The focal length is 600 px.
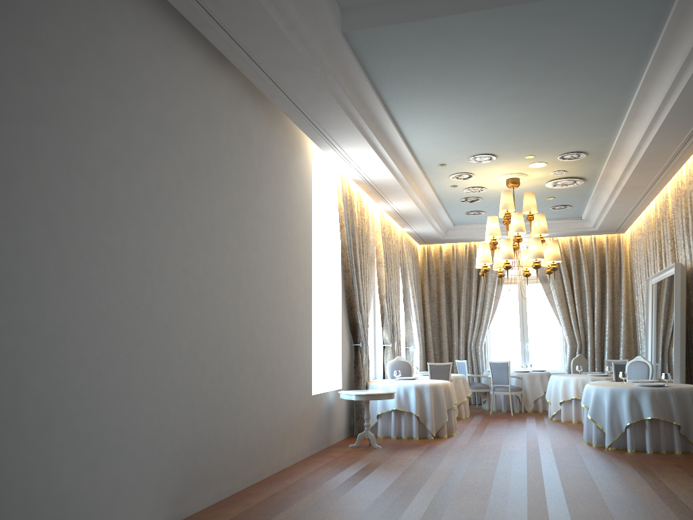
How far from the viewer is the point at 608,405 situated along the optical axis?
819 centimetres

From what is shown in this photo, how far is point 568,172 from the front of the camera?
10261 millimetres

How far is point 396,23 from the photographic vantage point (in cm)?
552

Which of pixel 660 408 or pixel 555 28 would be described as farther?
pixel 660 408

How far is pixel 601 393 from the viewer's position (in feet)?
27.4

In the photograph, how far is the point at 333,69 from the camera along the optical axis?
614 cm

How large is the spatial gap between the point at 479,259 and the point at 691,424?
385 cm

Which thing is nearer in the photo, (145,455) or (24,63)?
(24,63)

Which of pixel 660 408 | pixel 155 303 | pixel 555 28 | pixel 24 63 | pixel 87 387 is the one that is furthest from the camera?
pixel 660 408

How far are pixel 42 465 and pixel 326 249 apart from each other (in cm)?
647

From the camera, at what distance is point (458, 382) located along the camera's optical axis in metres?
12.0

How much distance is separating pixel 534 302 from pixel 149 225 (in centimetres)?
1863

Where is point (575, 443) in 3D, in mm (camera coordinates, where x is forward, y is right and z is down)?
(8676, 3312, 2646)

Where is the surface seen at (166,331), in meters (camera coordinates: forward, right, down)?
(4.81, -1.44, 0.57)

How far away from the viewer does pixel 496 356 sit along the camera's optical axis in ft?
70.3

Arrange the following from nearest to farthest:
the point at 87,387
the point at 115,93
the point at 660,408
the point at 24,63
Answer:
the point at 24,63 → the point at 87,387 → the point at 115,93 → the point at 660,408

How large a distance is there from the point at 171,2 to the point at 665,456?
7606 millimetres

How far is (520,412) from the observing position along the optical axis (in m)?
13.0

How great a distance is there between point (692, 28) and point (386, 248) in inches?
288

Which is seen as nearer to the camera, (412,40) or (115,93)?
(115,93)

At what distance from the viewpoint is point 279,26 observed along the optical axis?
5073mm

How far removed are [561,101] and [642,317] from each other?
7663mm

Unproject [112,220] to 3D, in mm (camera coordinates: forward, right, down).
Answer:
(4240, -1652, -280)
